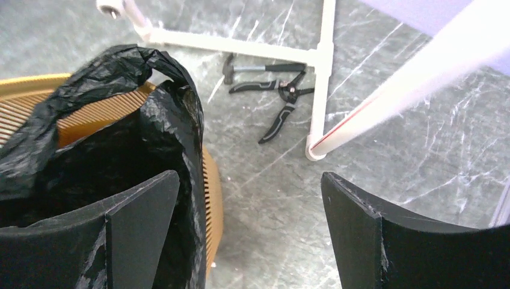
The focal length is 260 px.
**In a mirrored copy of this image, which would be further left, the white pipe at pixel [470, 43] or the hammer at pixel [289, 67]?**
the white pipe

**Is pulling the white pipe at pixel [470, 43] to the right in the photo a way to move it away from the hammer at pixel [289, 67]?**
yes

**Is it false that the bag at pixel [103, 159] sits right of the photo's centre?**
yes

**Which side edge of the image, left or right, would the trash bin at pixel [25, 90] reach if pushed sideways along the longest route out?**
right

